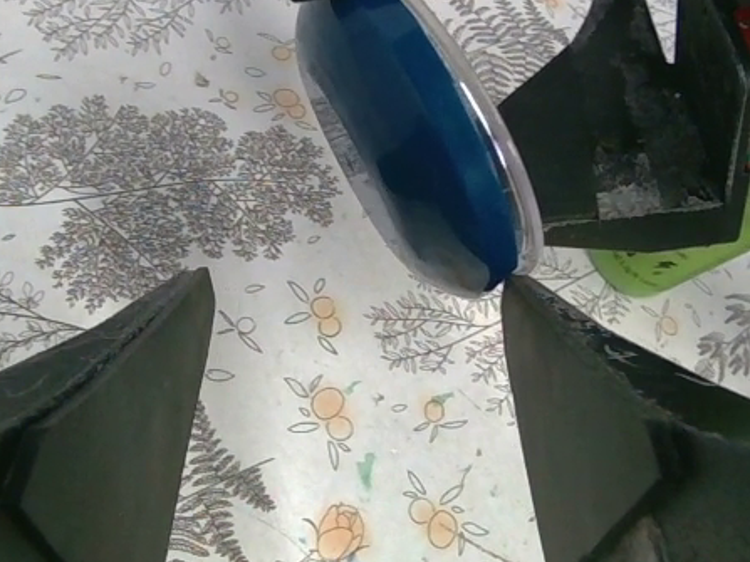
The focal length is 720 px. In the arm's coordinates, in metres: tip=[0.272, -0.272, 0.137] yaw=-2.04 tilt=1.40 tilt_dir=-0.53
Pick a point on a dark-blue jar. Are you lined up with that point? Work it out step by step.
Dark-blue jar: pixel (405, 141)
Where the gripper would land, going straight down: (353, 289)
Gap right in the picture ~ -0.006 m (measured in the arm's xy plane; from this camera angle, the point appears right of the landing spot)
Gap up in the picture ~ 0.010 m
Picture right, in the arm's axes = (cos(yaw), sin(yaw)) = (cos(-2.04), sin(-2.04)) = (-0.452, -0.892)
Picture up, in the arm's axes = (-sin(yaw), cos(yaw)) = (0.892, -0.452)
Move = gap right * picture right + gap up * picture up = -0.006 * (-0.452, -0.892) + 0.010 * (0.892, -0.452) = (0.012, 0.001) m
New position = tip + move = (0.272, -0.272) + (0.012, 0.001) = (0.284, -0.271) m
Length of the move = sqrt(0.012**2 + 0.001**2) = 0.012 m
Lined up (within 0.02 m)? 0.012 < 0.02, so yes
